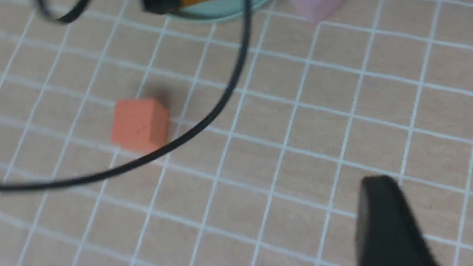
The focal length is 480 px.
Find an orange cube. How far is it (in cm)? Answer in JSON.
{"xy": [140, 124], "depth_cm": 39.9}
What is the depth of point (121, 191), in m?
0.42
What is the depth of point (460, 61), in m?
0.40
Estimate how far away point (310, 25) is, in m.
0.44
